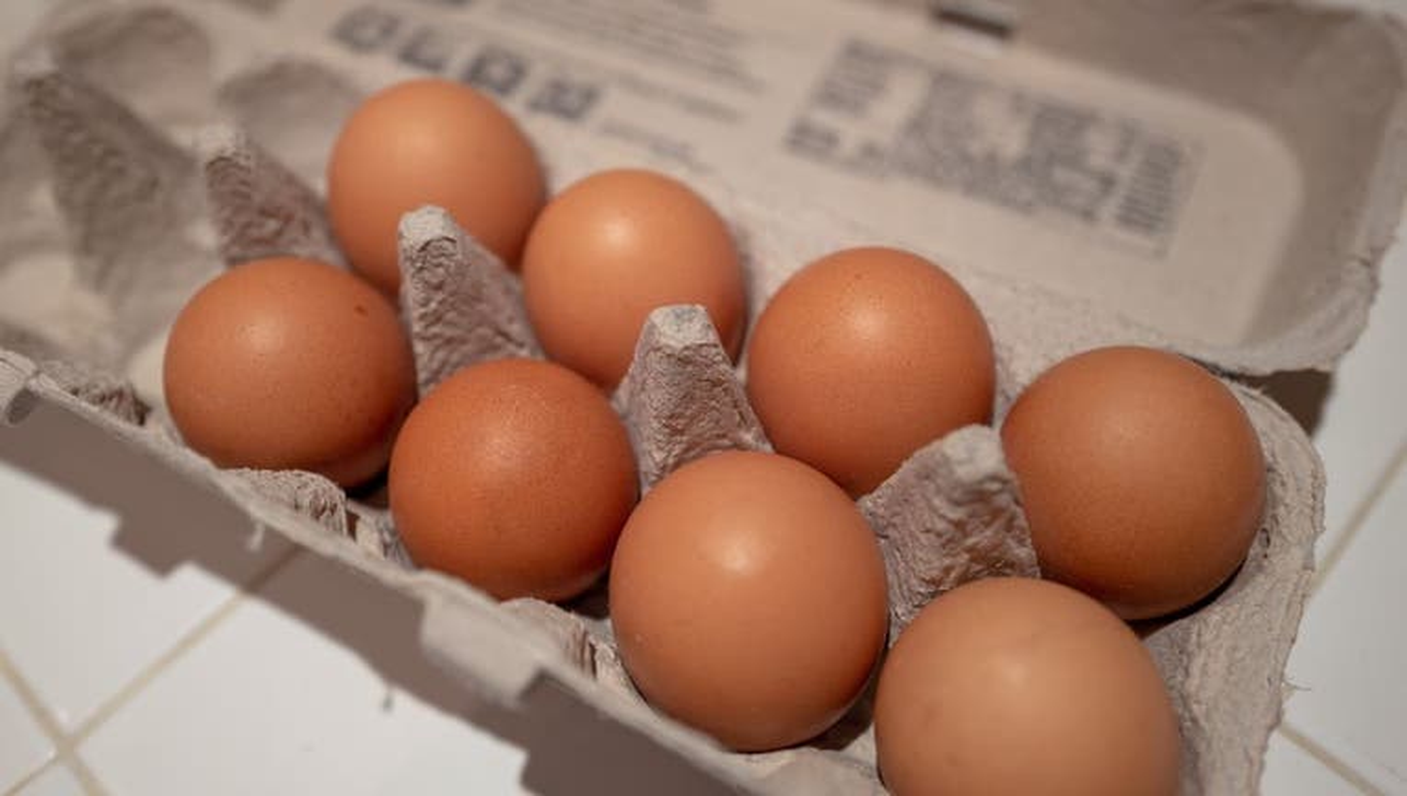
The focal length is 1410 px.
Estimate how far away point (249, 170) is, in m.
0.277
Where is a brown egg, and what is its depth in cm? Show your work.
Pixel: (748, 599)
Edges: (711, 456), (789, 743)
Apparent size = √((789 - 711)² + (743 - 456)²) = 297 px
Actual size ≈ 4.7 cm
Distance = focal length · actual size / apparent size = 1410 · 4.7 / 297 = 22.3 cm
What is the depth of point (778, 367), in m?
0.250
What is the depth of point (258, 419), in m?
0.252
